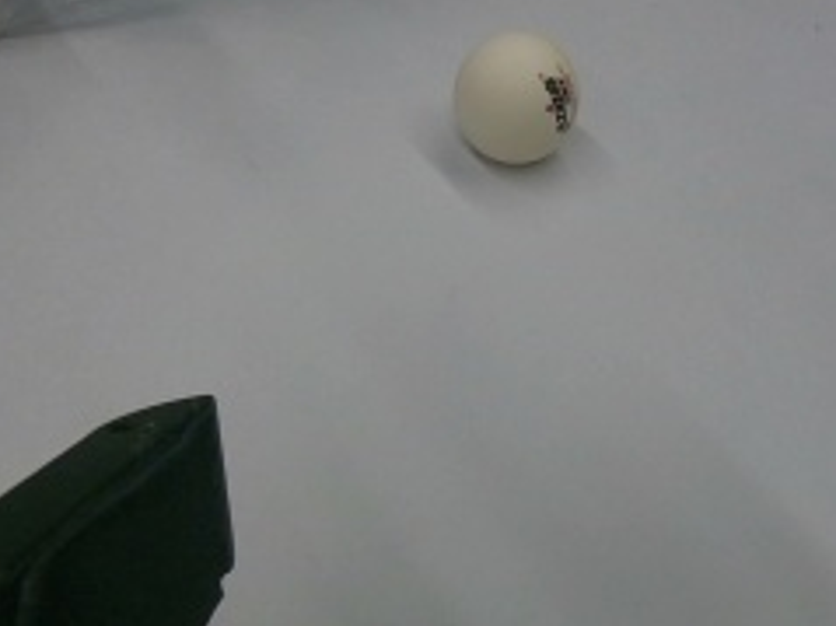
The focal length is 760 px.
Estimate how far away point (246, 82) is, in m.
0.252
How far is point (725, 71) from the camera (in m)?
0.298
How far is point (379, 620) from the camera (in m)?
0.162
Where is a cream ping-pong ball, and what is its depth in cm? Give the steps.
Position in the image: (519, 82)
Endpoints: (517, 33), (517, 162)
Apparent span = 162 − 33 = 129 px
Actual span ≈ 3.8 cm
Depth = focal length × actual span ÷ apparent span = 760 × 3.8 ÷ 129 = 22.4 cm
